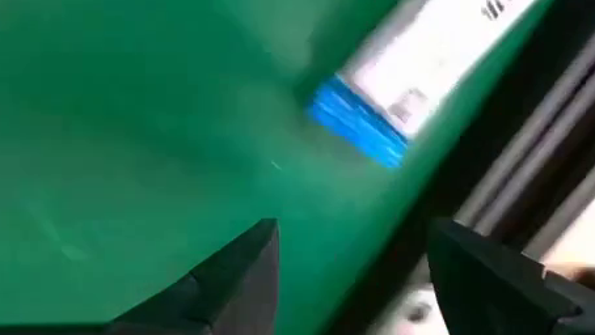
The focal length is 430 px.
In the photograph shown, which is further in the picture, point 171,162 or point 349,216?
point 349,216

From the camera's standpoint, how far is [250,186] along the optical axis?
12.5 cm

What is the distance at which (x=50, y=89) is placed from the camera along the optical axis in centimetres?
9.3

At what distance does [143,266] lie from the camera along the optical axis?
0.420ft

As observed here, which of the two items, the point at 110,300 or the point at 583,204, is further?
the point at 583,204

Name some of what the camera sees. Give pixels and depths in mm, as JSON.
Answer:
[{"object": "blue-and-white candy", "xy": [444, 38], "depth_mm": 106}]

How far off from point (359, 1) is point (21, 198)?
94 millimetres

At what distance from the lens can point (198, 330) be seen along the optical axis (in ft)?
0.19

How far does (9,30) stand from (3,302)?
0.08 meters

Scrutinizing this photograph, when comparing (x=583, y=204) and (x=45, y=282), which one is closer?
(x=45, y=282)

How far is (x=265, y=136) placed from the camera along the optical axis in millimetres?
117

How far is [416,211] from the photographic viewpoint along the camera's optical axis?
156 millimetres

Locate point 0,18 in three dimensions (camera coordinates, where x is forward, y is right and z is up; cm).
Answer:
(8.3, -5.6, 2.8)

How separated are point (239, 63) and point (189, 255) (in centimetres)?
6.2

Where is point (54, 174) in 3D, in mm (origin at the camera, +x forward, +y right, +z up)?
(103, -57, -2)

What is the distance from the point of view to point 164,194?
0.382 ft

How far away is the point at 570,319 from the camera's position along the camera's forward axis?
56 millimetres
